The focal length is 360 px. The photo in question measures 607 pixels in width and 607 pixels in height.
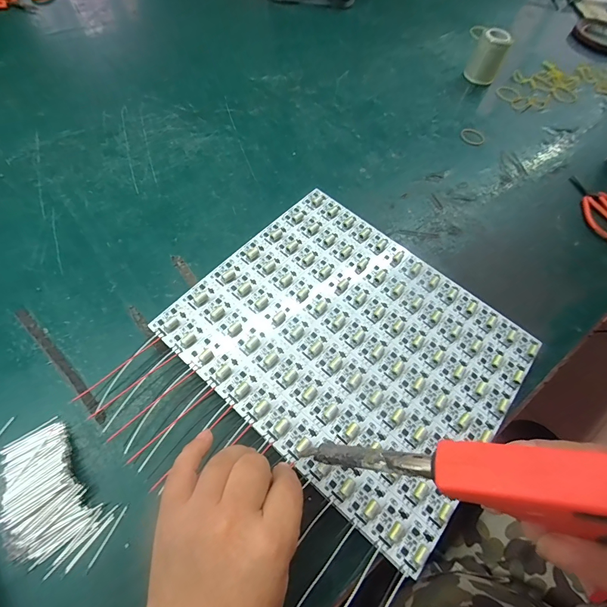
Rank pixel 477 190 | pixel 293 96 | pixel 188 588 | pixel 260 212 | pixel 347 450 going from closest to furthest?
pixel 188 588 → pixel 347 450 → pixel 260 212 → pixel 477 190 → pixel 293 96

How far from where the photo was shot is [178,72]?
0.552 metres

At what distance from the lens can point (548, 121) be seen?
58.3cm

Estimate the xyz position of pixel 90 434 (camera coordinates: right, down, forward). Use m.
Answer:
(-0.176, 0.108, 0.294)

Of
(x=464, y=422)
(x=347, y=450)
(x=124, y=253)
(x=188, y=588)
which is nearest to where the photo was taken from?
(x=188, y=588)

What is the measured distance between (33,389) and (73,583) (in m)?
0.154

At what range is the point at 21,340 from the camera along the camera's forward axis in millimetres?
327

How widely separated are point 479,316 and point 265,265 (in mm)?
223

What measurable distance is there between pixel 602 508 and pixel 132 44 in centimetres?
78.2

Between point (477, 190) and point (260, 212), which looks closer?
point (260, 212)

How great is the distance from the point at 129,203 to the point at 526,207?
0.500 meters

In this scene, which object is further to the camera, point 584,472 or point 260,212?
point 260,212

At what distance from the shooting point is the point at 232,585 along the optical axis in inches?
7.31

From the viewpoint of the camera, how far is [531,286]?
0.410 metres

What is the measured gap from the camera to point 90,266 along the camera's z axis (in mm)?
370

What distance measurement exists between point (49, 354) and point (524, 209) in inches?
22.31

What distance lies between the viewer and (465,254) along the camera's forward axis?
421 millimetres

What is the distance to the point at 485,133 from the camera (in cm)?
53.5

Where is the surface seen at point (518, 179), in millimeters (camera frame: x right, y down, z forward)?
(302, -175, 499)

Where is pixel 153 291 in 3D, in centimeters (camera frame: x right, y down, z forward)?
(-15.3, -1.2, 36.2)

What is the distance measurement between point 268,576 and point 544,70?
87.6cm

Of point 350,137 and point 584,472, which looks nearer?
point 584,472

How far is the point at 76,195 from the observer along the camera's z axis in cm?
41.4
